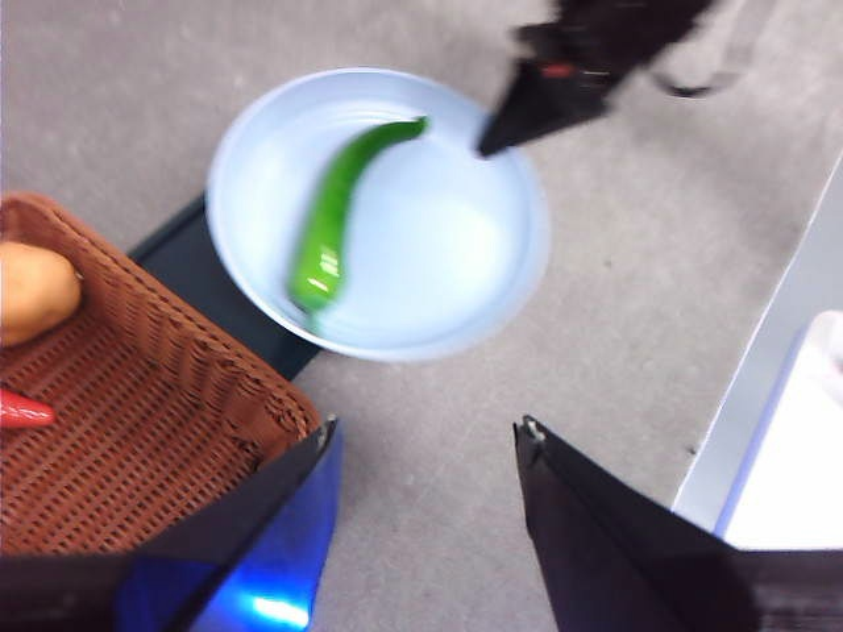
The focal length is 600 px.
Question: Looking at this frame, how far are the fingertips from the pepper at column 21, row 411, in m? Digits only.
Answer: 0.351

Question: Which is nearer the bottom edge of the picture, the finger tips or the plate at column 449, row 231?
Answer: the finger tips

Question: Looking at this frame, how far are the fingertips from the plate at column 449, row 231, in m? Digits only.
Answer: 0.346

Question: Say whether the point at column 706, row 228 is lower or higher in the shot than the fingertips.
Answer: higher

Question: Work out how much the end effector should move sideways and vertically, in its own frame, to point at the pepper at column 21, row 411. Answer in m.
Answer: left 0.254, then down 0.114

